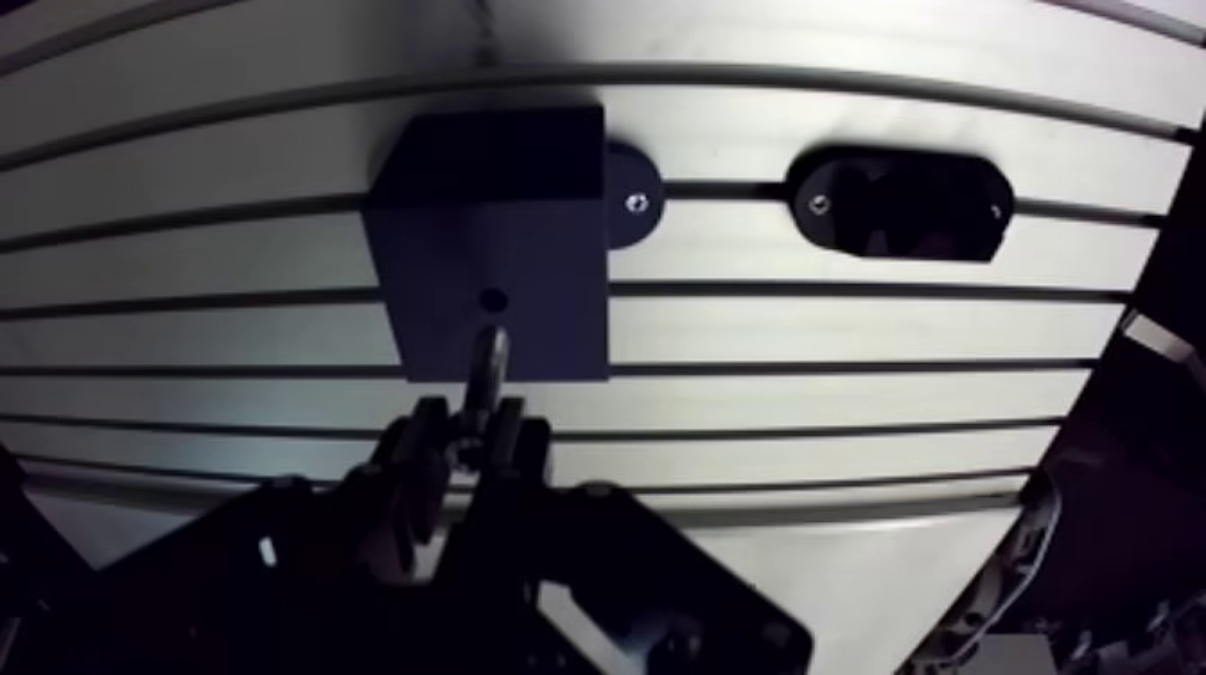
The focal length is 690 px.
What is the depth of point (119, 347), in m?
0.34
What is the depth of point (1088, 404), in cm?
176.3
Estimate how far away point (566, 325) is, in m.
0.23
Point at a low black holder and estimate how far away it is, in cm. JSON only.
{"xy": [508, 196], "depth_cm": 20.0}
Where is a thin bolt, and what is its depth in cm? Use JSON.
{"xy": [637, 200], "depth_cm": 26.3}
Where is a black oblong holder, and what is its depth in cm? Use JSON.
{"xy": [889, 201], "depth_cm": 24.1}
